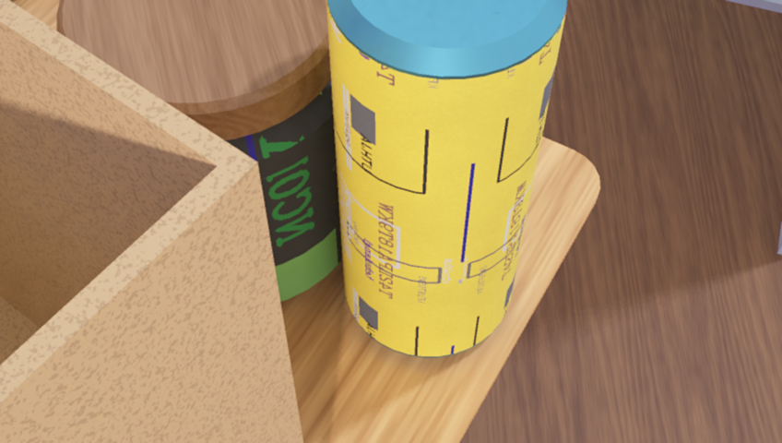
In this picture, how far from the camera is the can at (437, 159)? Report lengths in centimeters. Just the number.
24.0
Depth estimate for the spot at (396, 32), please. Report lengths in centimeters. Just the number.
21.9
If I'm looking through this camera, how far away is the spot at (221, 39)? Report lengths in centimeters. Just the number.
26.7
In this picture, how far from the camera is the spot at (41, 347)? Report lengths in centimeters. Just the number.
13.7
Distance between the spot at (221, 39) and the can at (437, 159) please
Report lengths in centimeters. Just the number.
6.8
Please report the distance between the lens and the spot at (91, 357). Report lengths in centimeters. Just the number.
14.5
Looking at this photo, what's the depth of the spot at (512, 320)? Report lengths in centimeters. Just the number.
33.3
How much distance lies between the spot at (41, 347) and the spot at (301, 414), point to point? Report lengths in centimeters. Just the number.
18.4
